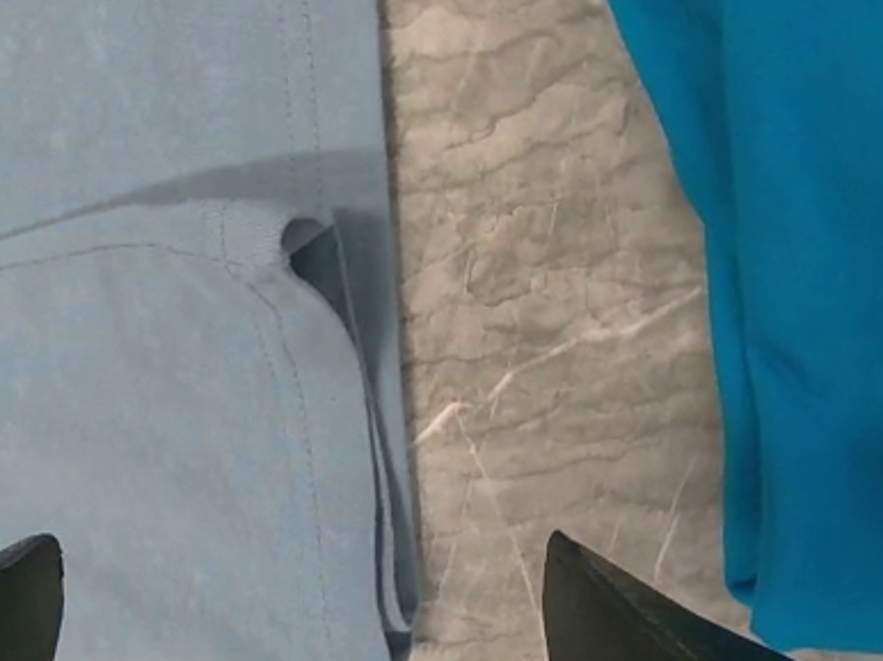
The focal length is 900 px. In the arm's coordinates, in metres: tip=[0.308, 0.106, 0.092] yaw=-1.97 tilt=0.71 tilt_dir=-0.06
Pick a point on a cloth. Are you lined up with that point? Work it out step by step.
Cloth: at (838, 58)
Spot straight below the gripper: (403, 456)
Offset right in the picture ≈ 0.084 m
Offset up in the picture ≈ 0.083 m
Picture right, in the arm's axes = (cos(yaw), sin(yaw)) = (cos(-1.97), sin(-1.97)) = (-0.389, -0.921)
Picture up, in the arm's axes = (-sin(yaw), cos(yaw)) = (0.921, -0.389)
Move = offset right × picture right + offset up × picture up = 0.084 × (-0.389, -0.921) + 0.083 × (0.921, -0.389) = (0.044, -0.110) m
New position = tip + move = (0.308, 0.106) + (0.044, -0.110) = (0.352, -0.004) m
Distance to move = √(0.044² + (-0.110)²) = 0.118 m
Lined up (within 0.02 m)? 0.118 ≥ 0.02, so no
